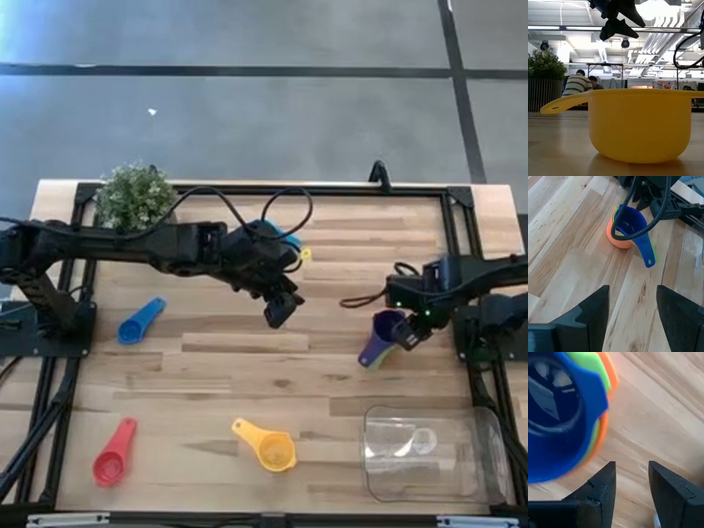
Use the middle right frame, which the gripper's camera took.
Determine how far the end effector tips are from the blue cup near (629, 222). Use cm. 27.1
